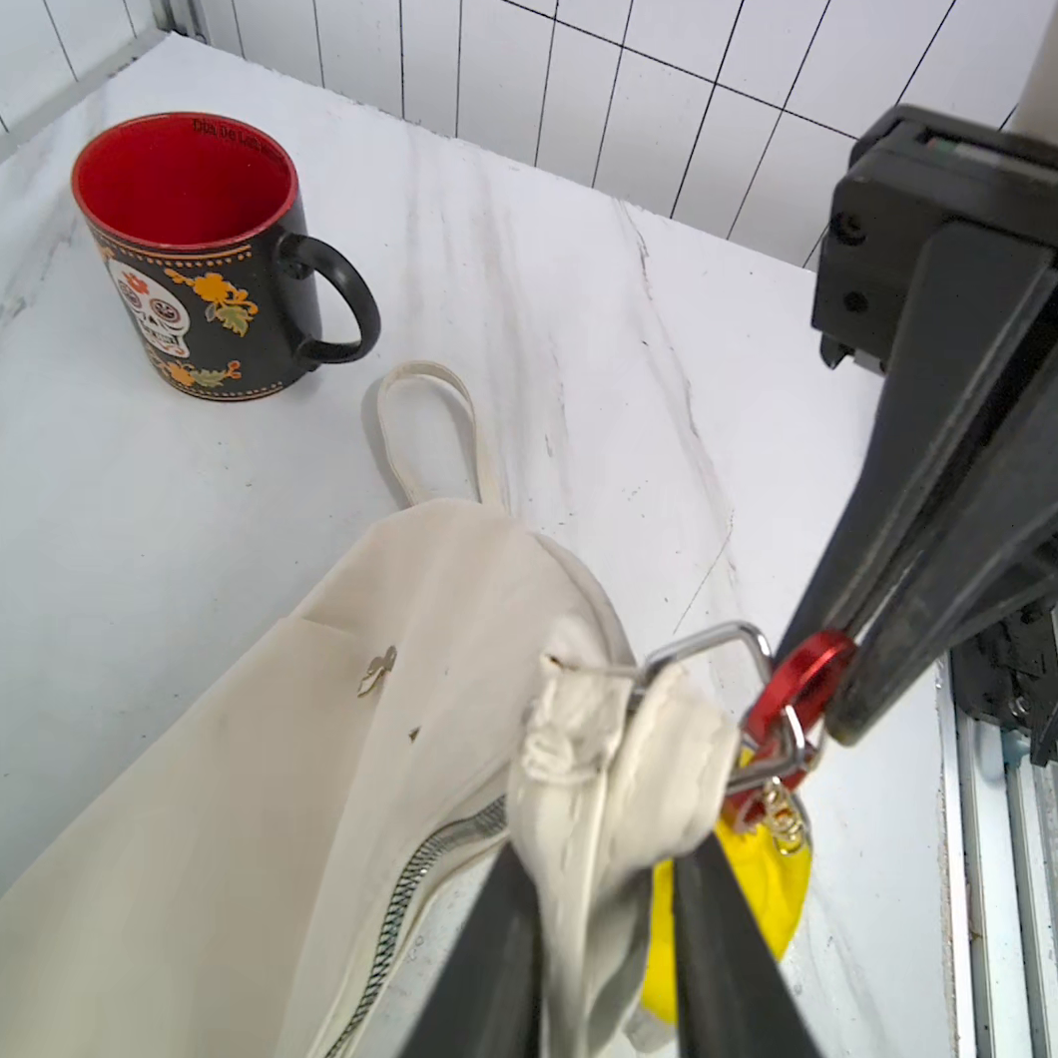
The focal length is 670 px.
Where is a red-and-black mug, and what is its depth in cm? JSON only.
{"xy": [186, 189], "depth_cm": 37.4}
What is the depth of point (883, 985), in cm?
32.1
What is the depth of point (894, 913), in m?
0.339
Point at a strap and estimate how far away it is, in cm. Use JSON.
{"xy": [439, 371], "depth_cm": 43.9}
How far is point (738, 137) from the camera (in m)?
0.566
